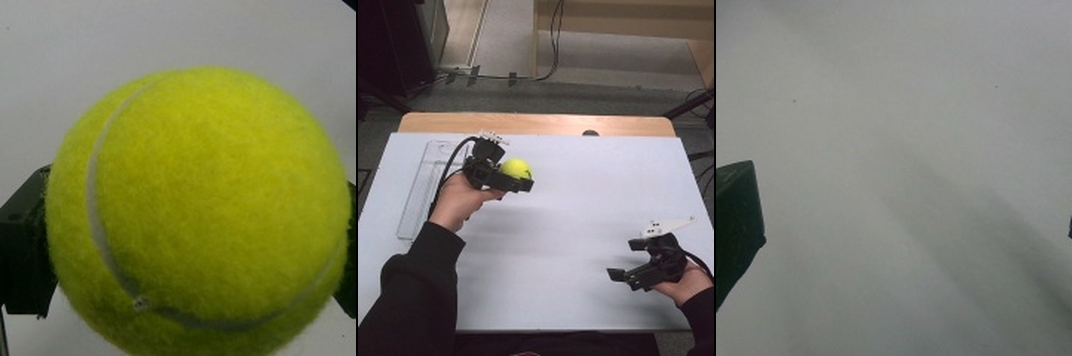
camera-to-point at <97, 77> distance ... 24.8 centimeters
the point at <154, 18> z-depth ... 29.7 centimeters
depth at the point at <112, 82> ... 25.1 centimeters
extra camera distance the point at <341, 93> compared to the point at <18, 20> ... 10.4 centimeters
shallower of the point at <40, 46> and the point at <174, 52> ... the point at <40, 46>
